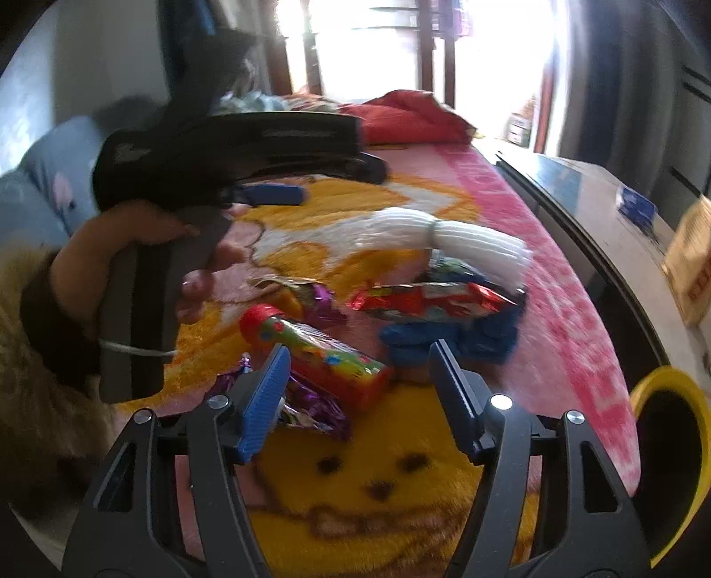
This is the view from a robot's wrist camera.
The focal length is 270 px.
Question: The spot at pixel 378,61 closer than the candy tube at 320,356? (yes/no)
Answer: No

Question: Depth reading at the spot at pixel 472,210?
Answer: Depth: 28 centimeters.

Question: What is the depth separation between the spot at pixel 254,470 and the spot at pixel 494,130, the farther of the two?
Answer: 214 centimeters behind.

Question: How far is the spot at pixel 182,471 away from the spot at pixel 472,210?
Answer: They're about 35 centimeters apart.

